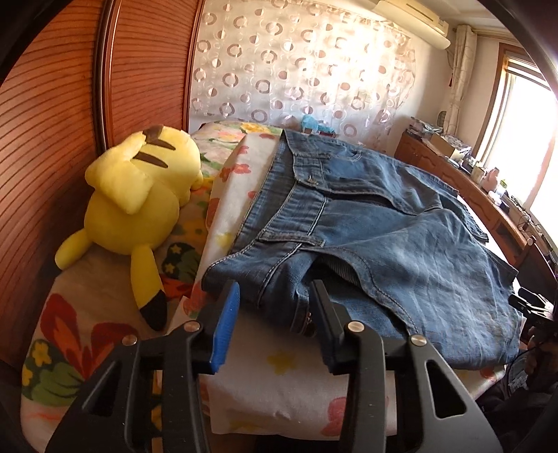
Which object, the flowered bed sheet seen at (279, 383) or the yellow plush toy seen at (136, 205), has more distance to the camera? Answer in JSON.
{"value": "yellow plush toy"}
Give the depth of the point at (215, 114) relative to the camera. In cm, please. Answer in JSON.
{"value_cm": 194.1}
What is the distance between the point at (270, 316) and the yellow plush toy seen at (136, 205), measured point to point, in cm? Answer in JSON.
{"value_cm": 34.5}
What distance is the point at (103, 146) from the camera at, in cm? Answer in JSON.
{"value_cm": 47.7}
Can you see whether the point at (339, 136) or the point at (270, 316) is farther from the camera? Answer in JSON.
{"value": "point at (339, 136)"}
i need the depth for the point at (134, 116)
In cm, please. Answer in JSON.
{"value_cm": 59.2}
Depth estimate for the point at (231, 286), please. In cm, please. Answer in JSON.
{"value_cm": 10.7}
Please report the distance between the lens and the point at (292, 389). In cm, please. Answer in JSON.
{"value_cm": 11.1}
